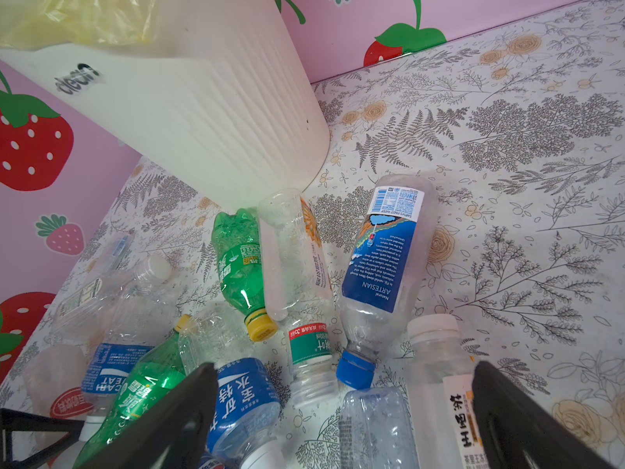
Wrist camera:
**Would the part of the white ribbed bin at pixel x=213, y=106 survive a crop that discards the left half of the image?**
no

**In a per-half count of items, which half's total, left or right, does the white ribbed bin at pixel x=213, y=106 not add to?**
right

